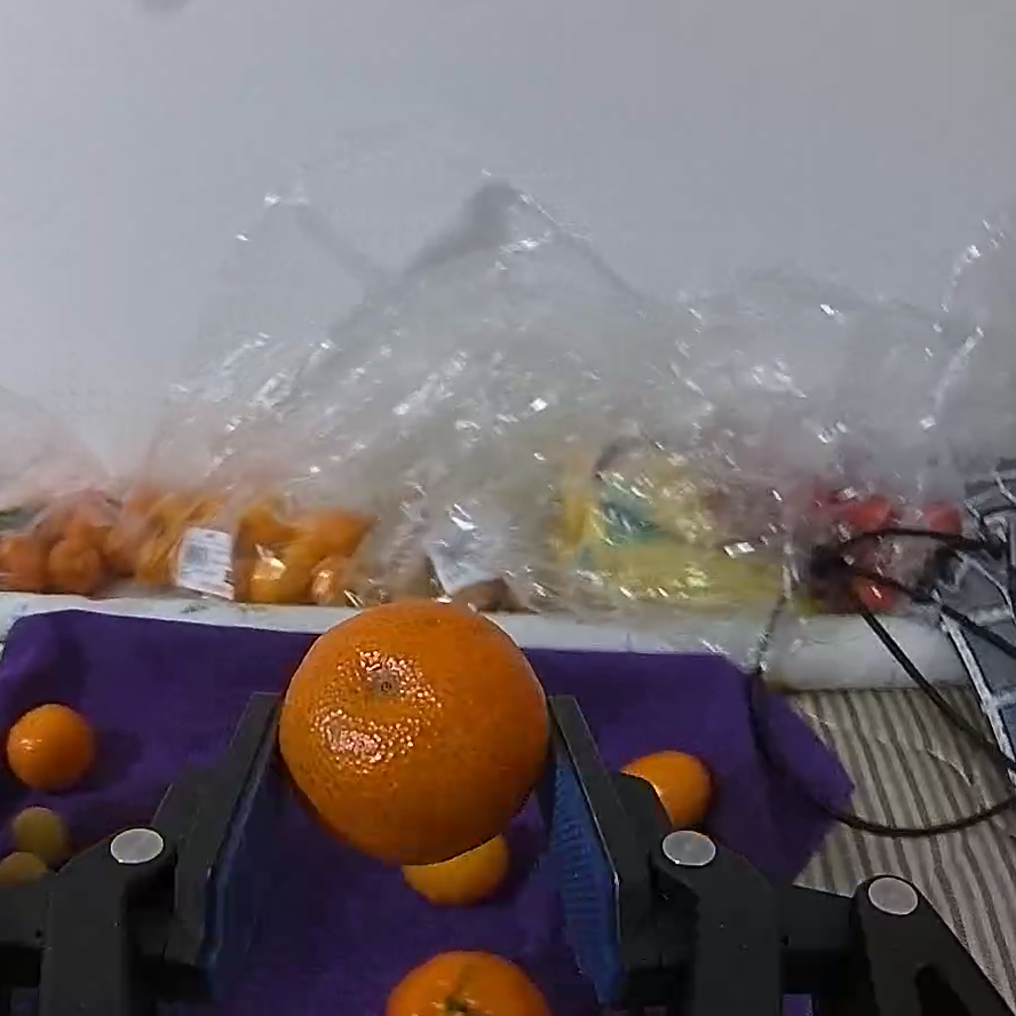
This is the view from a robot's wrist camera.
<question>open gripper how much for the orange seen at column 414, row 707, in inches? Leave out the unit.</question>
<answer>1.5</answer>
